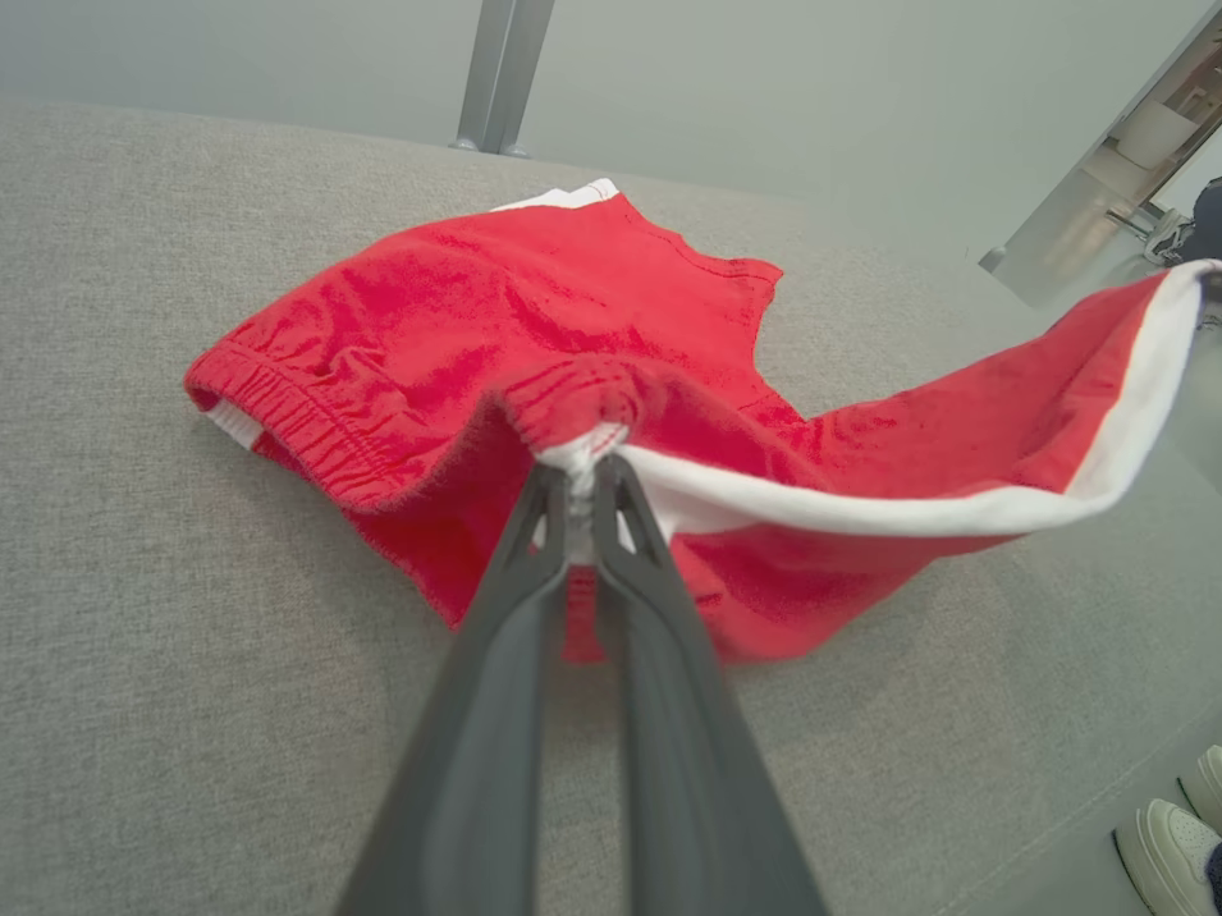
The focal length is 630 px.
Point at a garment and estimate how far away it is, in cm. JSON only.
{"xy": [534, 333], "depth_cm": 29.7}
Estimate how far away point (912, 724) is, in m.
0.246
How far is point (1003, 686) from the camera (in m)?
0.275
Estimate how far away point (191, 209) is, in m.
0.289
